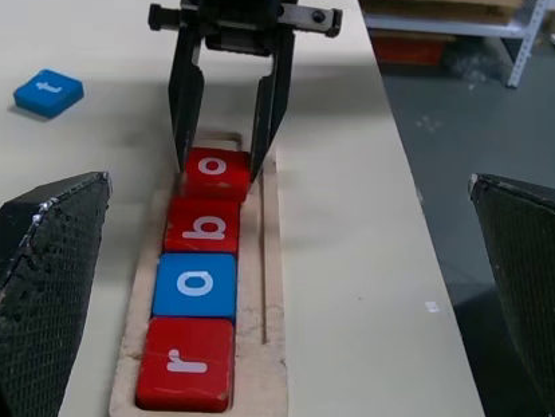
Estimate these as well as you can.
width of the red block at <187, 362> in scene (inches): 1.2
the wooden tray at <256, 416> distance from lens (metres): 0.174
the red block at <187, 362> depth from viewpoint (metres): 0.183
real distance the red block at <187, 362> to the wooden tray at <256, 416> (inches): 1.2
